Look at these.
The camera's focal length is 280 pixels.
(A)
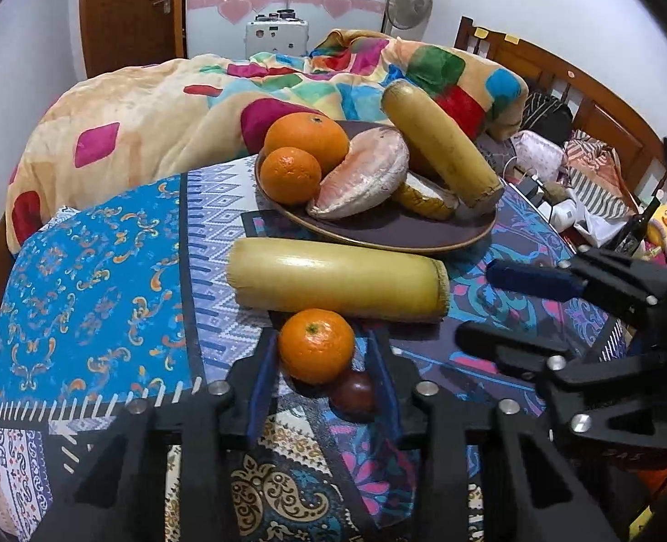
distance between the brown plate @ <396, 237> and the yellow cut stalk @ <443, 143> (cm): 7
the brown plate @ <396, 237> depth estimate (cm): 17
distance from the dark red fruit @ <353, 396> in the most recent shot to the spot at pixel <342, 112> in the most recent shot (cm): 48
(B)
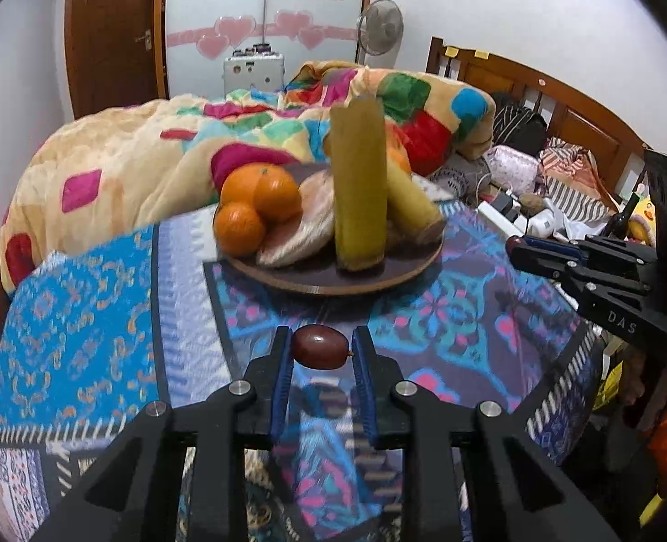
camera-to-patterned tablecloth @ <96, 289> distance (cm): 17
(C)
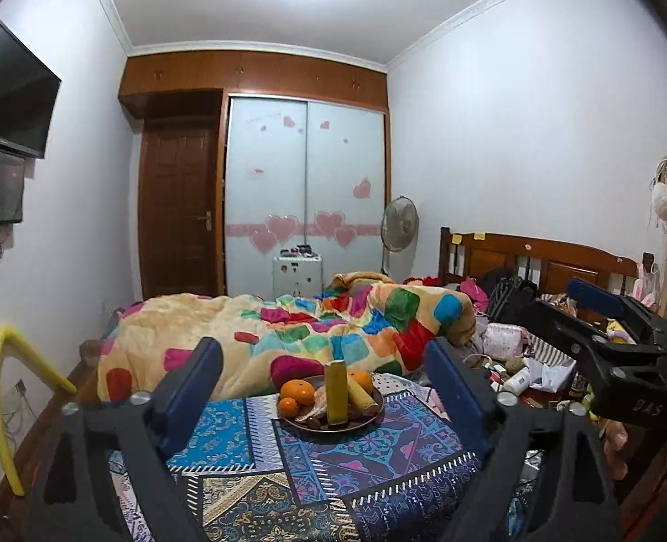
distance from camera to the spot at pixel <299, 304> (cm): 132
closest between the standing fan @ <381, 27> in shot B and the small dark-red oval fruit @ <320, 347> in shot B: small dark-red oval fruit
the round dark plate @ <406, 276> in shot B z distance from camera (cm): 18
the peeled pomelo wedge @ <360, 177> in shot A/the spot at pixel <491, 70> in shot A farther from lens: spot at pixel <491, 70> in shot A
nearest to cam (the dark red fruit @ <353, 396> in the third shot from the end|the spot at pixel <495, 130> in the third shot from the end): dark red fruit @ <353, 396> in the third shot from the end
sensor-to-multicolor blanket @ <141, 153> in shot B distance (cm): 39
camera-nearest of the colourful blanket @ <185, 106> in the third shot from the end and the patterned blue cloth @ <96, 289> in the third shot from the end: patterned blue cloth
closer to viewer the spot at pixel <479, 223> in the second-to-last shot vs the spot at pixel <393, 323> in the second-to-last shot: spot at pixel <393, 323> in the second-to-last shot
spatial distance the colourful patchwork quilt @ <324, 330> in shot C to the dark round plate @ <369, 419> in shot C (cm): 54
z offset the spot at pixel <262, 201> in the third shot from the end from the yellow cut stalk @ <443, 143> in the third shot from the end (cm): 3
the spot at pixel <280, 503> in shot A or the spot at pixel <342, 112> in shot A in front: spot at pixel <280, 503> in shot A
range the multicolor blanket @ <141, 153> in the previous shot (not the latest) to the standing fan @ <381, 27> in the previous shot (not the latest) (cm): 165
